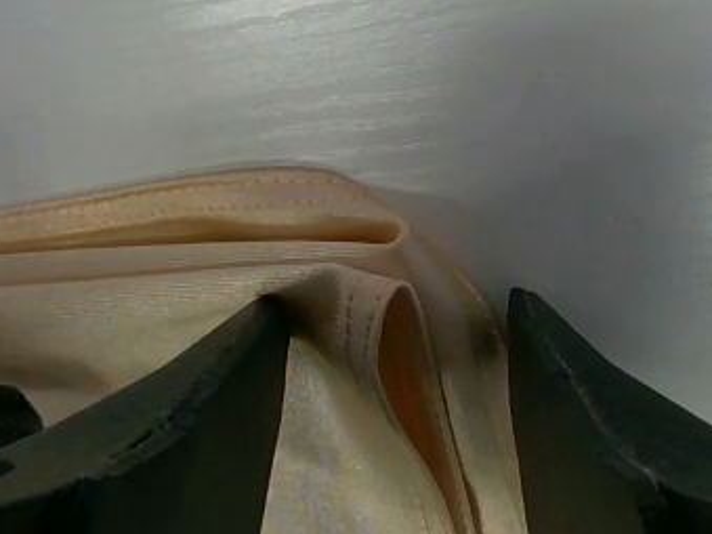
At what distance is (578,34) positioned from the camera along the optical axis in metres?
0.128

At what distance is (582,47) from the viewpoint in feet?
0.424

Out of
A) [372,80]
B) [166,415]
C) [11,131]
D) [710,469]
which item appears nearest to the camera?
[710,469]

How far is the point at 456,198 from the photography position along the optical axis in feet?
0.480

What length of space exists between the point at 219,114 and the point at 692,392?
10.0 cm

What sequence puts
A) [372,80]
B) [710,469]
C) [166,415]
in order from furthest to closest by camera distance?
[372,80] > [166,415] > [710,469]

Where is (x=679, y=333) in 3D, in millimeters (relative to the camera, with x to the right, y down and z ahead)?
(57, 12, 144)

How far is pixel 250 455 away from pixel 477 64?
71 mm

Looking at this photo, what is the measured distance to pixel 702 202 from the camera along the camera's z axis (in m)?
0.134

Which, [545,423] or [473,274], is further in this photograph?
[473,274]

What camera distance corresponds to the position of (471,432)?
16.4 cm

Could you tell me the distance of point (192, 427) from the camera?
9.3cm

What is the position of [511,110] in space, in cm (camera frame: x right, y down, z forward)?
(2.6, -2.6, 13.7)

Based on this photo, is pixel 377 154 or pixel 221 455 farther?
pixel 377 154

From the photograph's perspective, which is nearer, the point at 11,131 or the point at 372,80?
the point at 372,80

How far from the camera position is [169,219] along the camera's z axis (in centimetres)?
16.4

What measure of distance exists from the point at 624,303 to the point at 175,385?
0.081 metres

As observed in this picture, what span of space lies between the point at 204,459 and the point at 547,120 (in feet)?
0.252

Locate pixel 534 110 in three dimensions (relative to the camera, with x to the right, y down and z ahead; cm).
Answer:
(3.0, -2.6, 13.6)

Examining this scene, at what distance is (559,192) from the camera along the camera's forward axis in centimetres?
14.0

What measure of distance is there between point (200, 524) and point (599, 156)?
0.084 metres

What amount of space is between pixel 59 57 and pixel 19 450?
0.095 metres

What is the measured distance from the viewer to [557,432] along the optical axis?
0.320 feet
